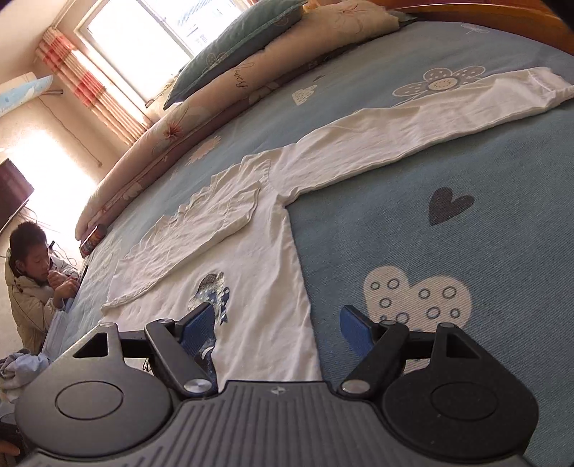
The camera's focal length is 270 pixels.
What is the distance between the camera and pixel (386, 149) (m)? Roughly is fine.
0.27 m

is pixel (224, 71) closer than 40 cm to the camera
No

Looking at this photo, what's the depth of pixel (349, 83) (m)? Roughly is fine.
0.47 m

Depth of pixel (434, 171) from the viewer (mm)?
207 mm

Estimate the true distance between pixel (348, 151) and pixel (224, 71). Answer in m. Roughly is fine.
0.83 m

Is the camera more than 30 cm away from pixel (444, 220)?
No

